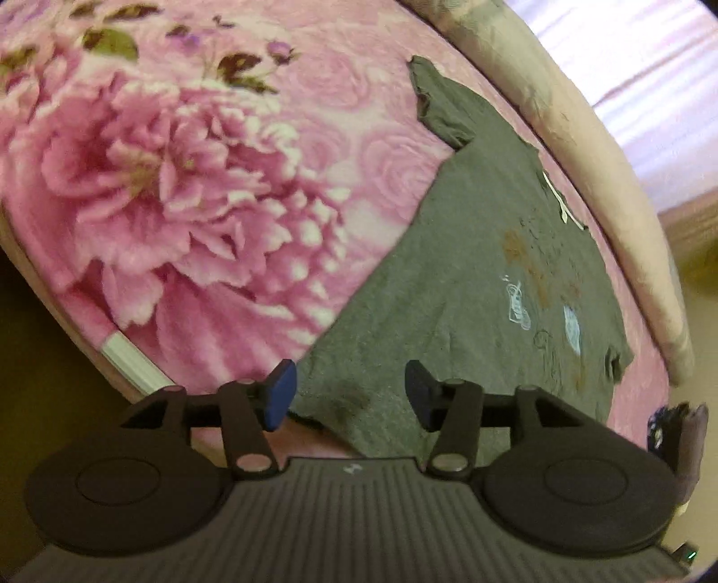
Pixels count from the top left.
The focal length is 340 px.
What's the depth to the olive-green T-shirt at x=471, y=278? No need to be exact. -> Approx. 12 inches.
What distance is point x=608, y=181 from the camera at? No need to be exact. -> Approx. 23 inches.
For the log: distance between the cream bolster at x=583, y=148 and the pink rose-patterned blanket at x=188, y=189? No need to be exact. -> Approx. 29 inches.
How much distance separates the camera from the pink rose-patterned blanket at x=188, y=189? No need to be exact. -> Approx. 7 inches.
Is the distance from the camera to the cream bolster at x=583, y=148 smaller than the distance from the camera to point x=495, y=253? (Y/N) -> N.
